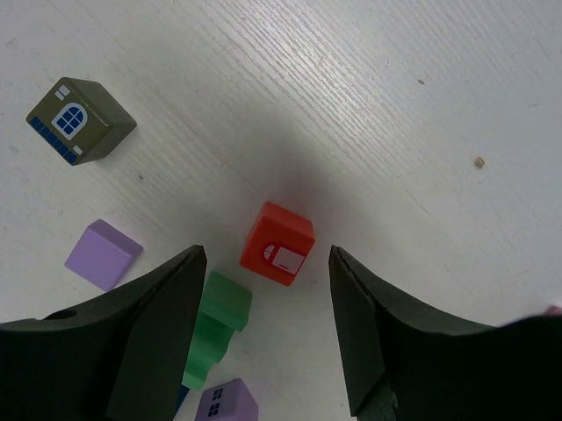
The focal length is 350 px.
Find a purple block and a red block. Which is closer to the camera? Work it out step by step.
Purple block: at (104, 253), depth ≈ 19.0 cm
Red block: at (279, 243), depth ≈ 17.0 cm
Comparison: 17.0 < 19.0
Closer to the camera: red block
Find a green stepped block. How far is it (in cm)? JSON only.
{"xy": [223, 315], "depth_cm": 18.3}
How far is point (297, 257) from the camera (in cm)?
17.2
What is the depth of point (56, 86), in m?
0.151
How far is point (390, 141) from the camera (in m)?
0.183
